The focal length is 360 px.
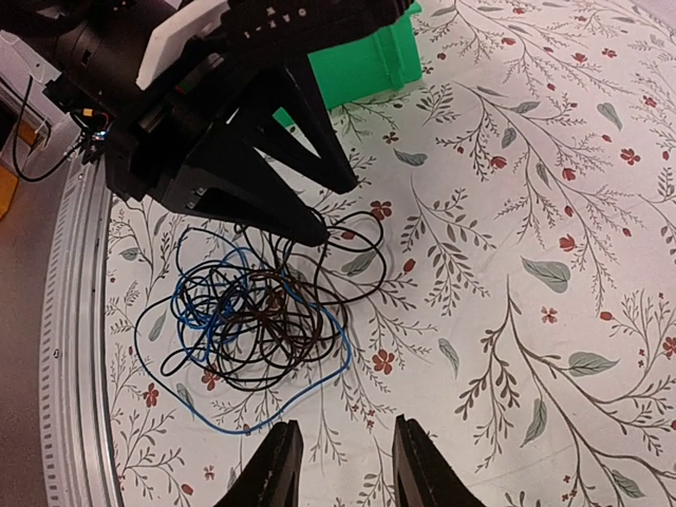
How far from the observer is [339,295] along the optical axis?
0.761 feet

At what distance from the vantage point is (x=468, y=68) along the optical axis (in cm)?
29.0

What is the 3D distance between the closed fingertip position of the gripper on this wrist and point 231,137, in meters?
0.108

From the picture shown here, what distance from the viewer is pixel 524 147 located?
0.236 metres

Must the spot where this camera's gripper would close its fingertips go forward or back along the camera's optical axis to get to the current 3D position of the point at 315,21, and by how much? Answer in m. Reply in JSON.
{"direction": "back", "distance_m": 0.018}

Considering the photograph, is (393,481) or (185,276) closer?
(393,481)

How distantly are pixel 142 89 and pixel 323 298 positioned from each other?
6.51 inches

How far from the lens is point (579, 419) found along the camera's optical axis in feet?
0.499

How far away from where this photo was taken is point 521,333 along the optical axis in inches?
7.28

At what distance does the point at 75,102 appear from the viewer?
1.350ft

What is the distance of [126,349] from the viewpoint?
0.270m

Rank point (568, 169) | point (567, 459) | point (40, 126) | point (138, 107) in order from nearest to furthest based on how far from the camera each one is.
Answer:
point (138, 107) < point (567, 459) < point (568, 169) < point (40, 126)

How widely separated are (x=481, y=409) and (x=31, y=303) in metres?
0.522

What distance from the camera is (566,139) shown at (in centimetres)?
22.7

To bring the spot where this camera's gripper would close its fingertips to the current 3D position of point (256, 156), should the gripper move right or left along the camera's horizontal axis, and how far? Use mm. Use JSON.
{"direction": "left", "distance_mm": 33}

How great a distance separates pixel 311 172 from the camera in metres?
0.191

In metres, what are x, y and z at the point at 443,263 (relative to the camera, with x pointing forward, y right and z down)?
(0.219, 0.065, 0.008)

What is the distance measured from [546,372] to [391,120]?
22.3cm

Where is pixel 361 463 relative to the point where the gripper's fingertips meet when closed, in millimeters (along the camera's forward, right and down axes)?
(87, 11, 68)

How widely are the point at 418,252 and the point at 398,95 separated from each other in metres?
0.156

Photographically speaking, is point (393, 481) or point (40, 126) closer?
point (393, 481)

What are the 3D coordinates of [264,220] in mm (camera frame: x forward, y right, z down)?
(168, -35, -15)

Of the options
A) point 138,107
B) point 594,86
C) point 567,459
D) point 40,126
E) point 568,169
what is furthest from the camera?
point 40,126

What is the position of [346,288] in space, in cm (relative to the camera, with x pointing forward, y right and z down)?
(23.2, 0.5, 2.4)

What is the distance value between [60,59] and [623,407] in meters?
0.334

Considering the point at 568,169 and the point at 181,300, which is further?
the point at 181,300

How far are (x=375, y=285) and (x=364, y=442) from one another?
9.7 cm
